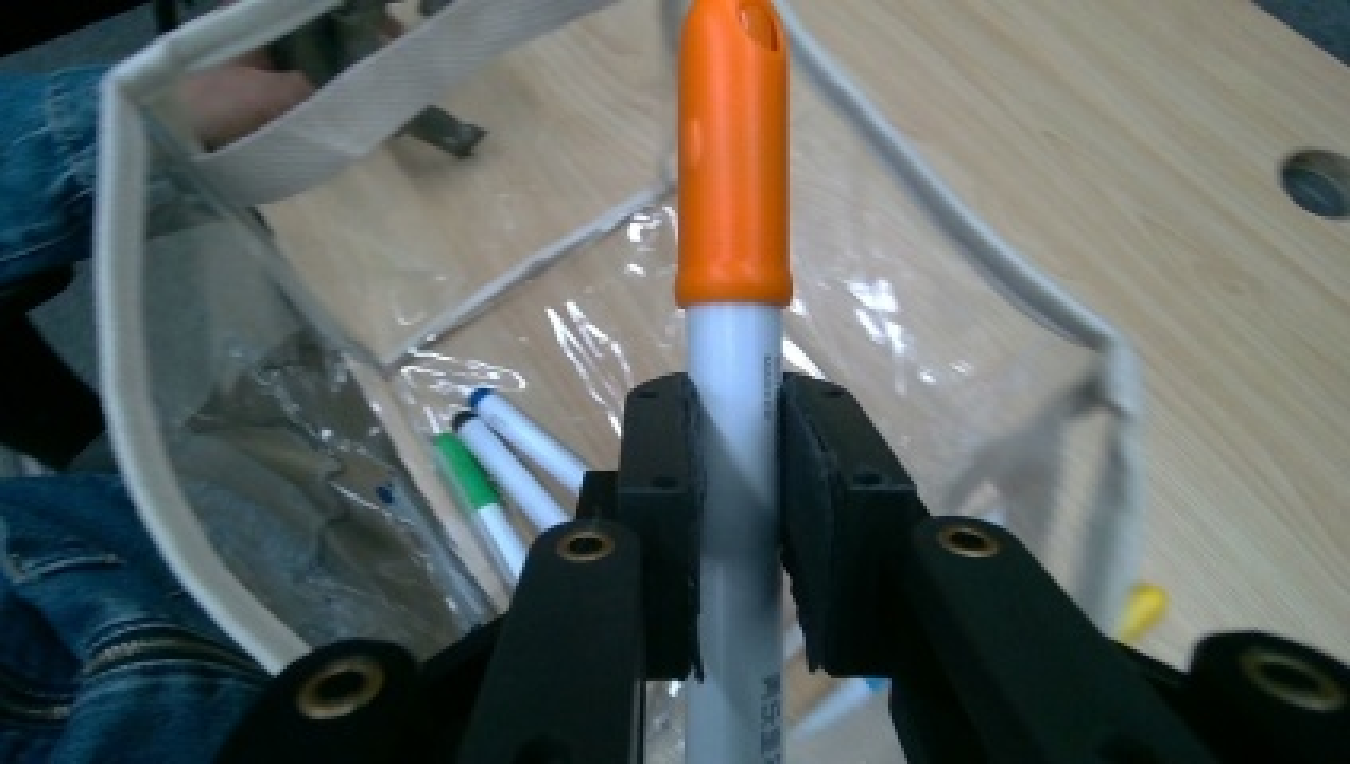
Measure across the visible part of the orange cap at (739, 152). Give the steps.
Real size ≈ 1.8 cm
Opposite edges: (679, 152), (788, 152)
Size in pixels = 788 - 679 = 109 px
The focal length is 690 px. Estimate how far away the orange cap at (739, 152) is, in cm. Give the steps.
Depth = focal length * real size / size in pixels = 690 * 1.8 / 109 = 11.4 cm
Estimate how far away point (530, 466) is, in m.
0.349
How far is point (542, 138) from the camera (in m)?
0.431
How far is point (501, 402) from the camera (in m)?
0.356
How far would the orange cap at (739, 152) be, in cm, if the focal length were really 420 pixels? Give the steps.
Depth = focal length * real size / size in pixels = 420 * 1.8 / 109 = 6.9 cm
